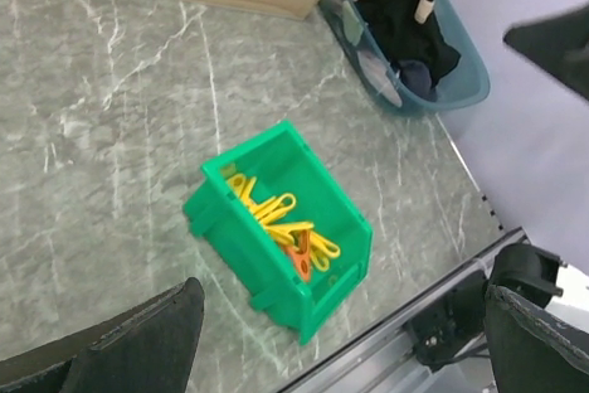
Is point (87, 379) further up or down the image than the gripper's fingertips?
Down
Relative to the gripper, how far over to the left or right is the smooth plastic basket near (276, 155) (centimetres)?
Left 8.5 cm
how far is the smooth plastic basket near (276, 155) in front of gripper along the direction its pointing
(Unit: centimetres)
29.8 cm
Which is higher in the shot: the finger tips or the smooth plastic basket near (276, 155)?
The smooth plastic basket near (276, 155)
